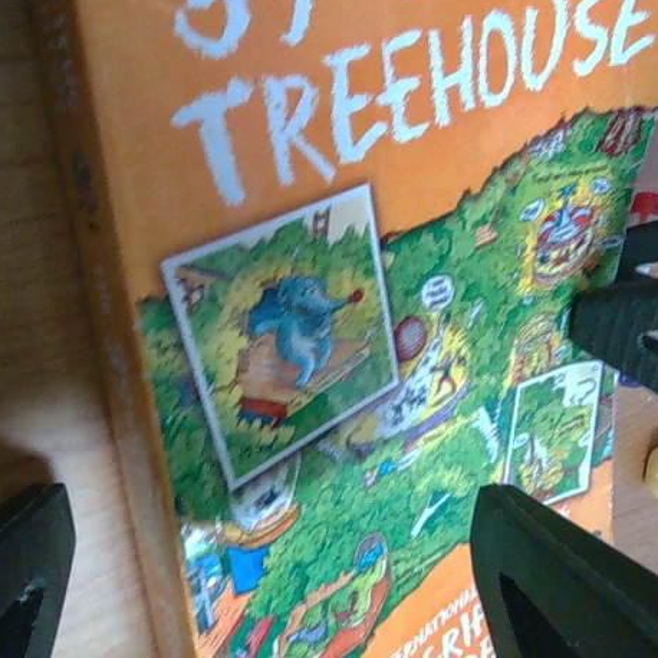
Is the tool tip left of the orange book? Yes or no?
Yes.
